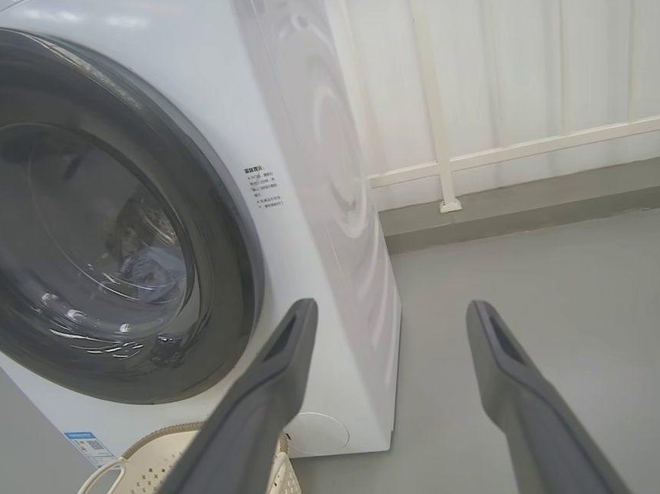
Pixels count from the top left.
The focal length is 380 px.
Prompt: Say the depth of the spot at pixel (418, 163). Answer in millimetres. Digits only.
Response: 1407

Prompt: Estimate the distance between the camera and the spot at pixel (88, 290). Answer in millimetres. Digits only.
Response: 642

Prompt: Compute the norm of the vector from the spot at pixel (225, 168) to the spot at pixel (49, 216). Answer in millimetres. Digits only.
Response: 329

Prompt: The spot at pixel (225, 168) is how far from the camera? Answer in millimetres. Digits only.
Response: 430

